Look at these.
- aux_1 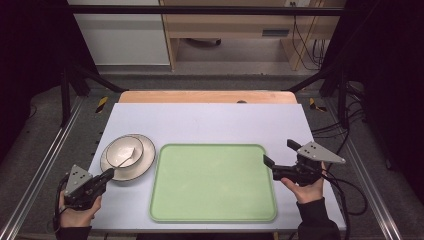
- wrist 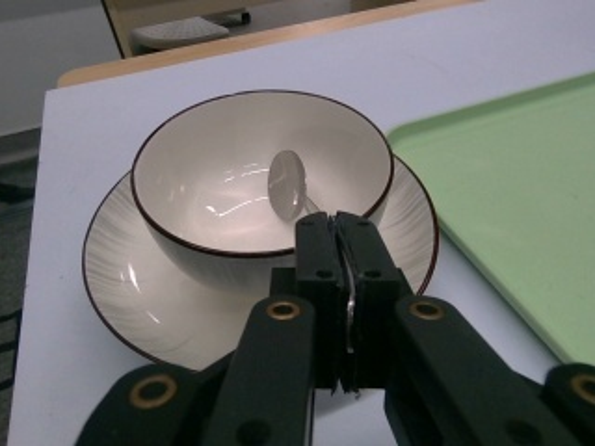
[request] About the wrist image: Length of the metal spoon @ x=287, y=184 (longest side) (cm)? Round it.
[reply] 4
